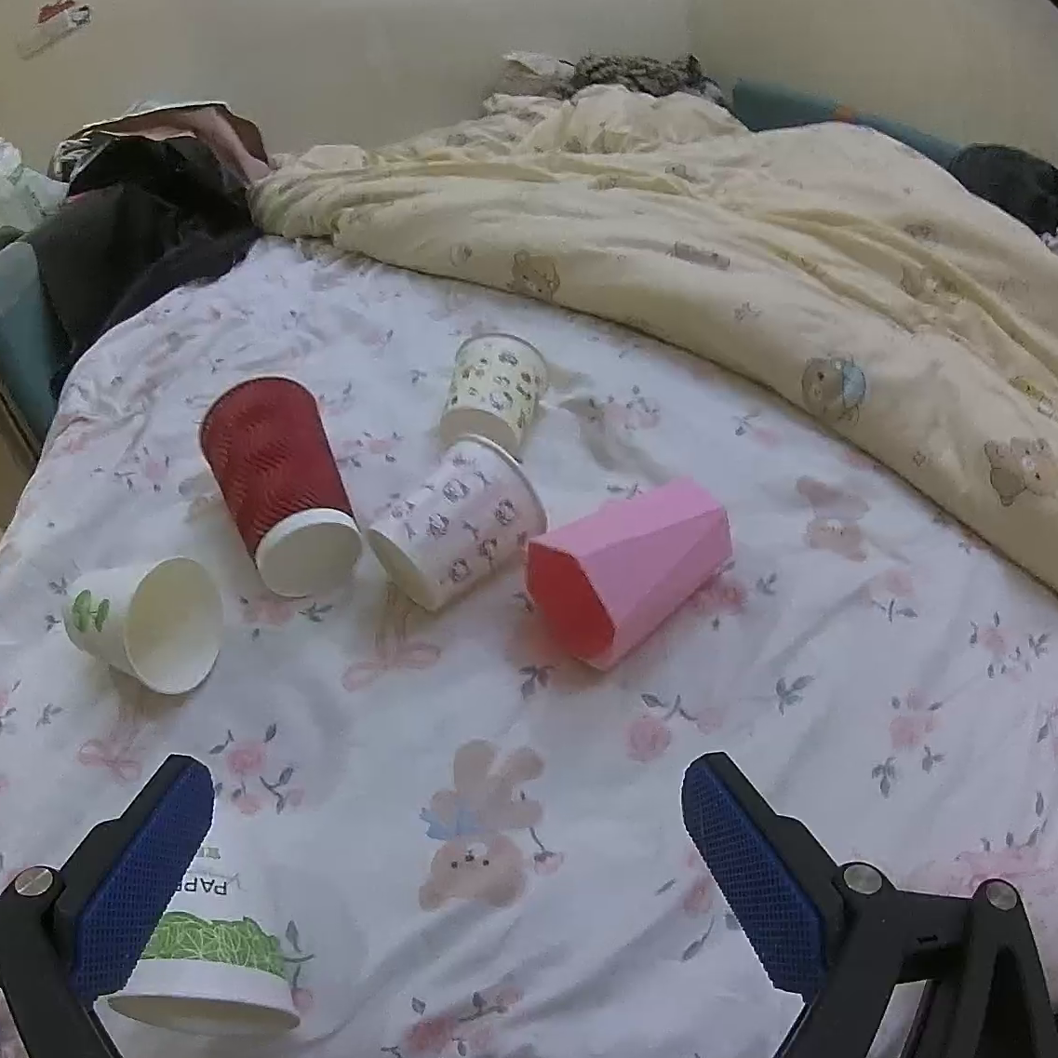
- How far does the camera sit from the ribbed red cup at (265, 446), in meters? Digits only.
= 0.31
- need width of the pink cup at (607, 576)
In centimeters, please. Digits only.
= 6
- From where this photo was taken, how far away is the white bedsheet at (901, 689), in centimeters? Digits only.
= 21
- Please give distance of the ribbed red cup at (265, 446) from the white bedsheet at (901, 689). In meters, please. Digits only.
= 0.37
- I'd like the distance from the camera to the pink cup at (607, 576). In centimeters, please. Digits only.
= 23
